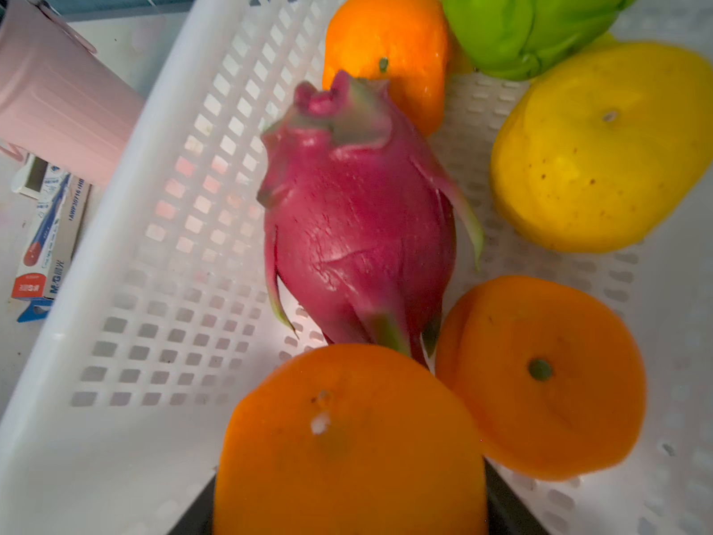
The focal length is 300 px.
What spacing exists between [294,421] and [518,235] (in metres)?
0.156

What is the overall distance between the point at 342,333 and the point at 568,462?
87mm

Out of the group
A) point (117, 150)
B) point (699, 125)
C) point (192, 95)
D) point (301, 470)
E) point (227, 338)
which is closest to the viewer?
point (301, 470)

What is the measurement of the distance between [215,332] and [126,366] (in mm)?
43

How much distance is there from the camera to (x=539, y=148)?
0.118 m

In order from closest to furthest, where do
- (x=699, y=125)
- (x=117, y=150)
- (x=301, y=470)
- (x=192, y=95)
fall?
(x=301, y=470), (x=699, y=125), (x=192, y=95), (x=117, y=150)

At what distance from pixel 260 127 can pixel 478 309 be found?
0.453 ft

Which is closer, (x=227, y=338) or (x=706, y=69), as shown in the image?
(x=706, y=69)

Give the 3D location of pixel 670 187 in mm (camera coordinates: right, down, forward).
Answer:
(102, -24, 101)

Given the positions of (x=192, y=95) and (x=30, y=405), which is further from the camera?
(x=192, y=95)

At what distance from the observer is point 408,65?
142 millimetres

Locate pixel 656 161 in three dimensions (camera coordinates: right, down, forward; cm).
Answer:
(9.8, -3.2, 10.2)

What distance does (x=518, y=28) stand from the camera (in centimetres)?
11.6

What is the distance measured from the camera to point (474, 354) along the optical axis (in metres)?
0.114

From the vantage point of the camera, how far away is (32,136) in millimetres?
213

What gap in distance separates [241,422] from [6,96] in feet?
0.874

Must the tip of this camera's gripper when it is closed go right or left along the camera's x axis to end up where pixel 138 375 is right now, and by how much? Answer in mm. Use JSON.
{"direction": "left", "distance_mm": 97}

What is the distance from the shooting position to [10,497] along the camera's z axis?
0.336 feet

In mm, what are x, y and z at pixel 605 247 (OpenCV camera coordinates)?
(98, -7, 121)

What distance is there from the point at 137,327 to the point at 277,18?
0.157 meters

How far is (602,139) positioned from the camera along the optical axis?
0.108 meters

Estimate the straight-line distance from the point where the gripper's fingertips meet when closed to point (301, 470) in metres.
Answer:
0.037

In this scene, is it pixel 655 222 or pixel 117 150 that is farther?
pixel 117 150

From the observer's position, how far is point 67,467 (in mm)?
113

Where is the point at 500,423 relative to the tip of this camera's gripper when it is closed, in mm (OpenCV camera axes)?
(55, -1, 16)

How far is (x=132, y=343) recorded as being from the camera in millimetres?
129

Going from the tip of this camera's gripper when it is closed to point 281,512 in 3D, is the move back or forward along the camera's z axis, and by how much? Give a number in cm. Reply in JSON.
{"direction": "back", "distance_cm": 3.6}
